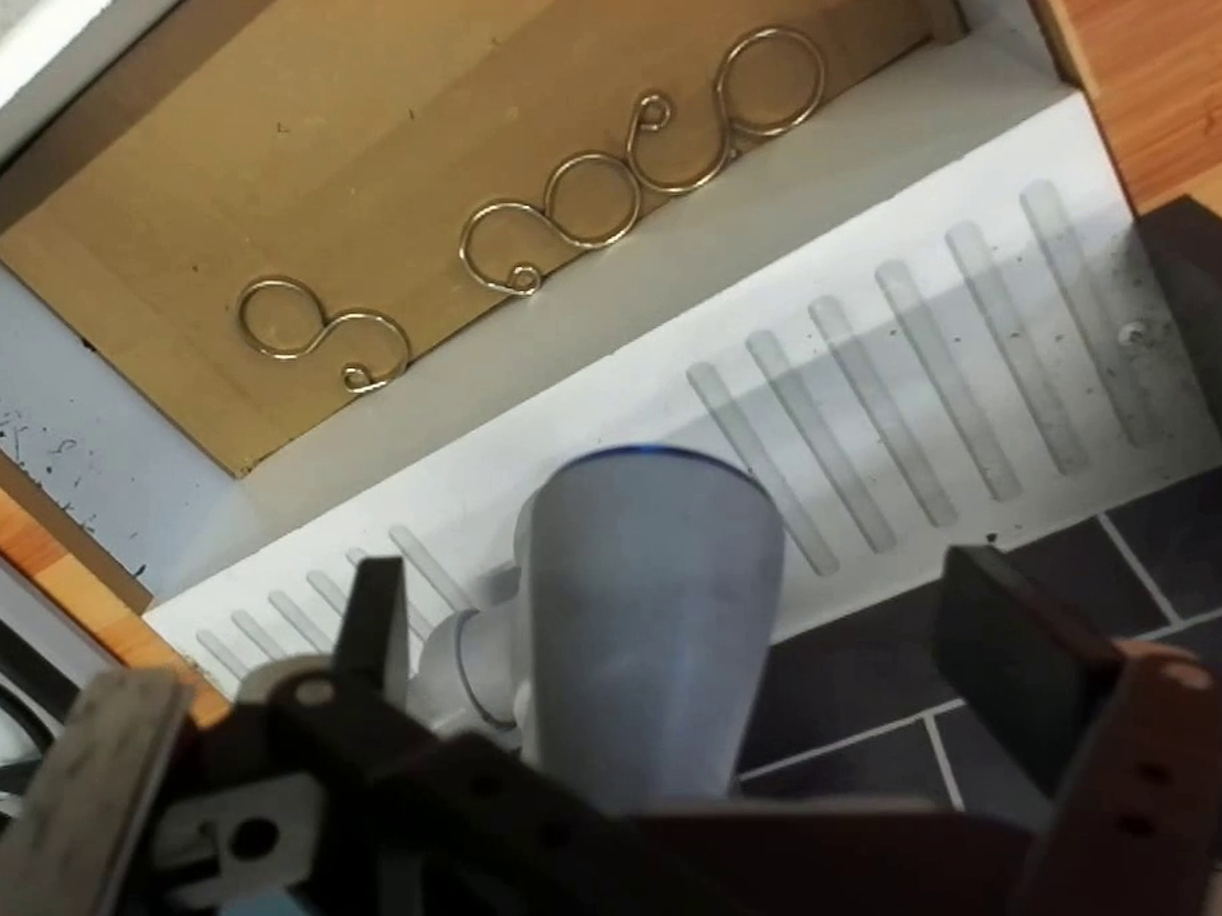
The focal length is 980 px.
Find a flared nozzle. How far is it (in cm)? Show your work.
Pixel: (645, 614)
Edges: (524, 632), (773, 624)
Size in the image = √((773 − 524)² + (632 − 624)²) = 249 px
Actual size ≈ 6.4 cm
Distance = focal length × actual size / size in the image = 980 × 6.4 / 249 = 25.2 cm
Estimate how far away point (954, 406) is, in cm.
27.1
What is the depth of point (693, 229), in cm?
31.9
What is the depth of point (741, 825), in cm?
9.3
